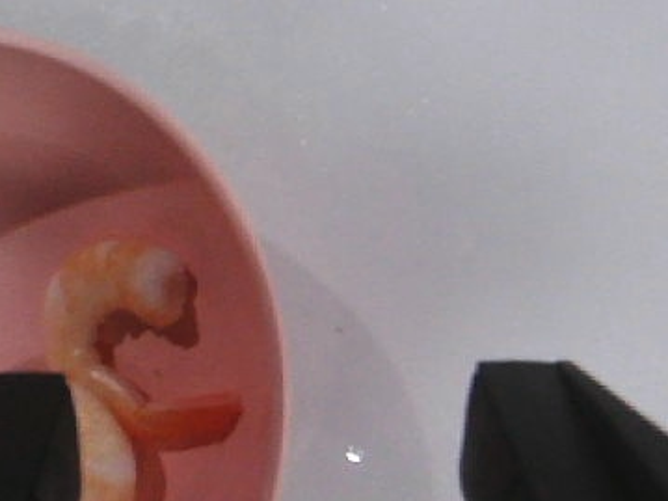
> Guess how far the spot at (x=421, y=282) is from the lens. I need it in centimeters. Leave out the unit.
21.7
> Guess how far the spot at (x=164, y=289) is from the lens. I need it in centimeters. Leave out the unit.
19.8
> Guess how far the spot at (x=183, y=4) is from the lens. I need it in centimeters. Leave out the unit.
21.9
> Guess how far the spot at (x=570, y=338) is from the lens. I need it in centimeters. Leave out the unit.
21.5
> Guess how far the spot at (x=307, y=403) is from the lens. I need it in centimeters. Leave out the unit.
21.9
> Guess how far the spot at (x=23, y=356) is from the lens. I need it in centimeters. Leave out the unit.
21.3
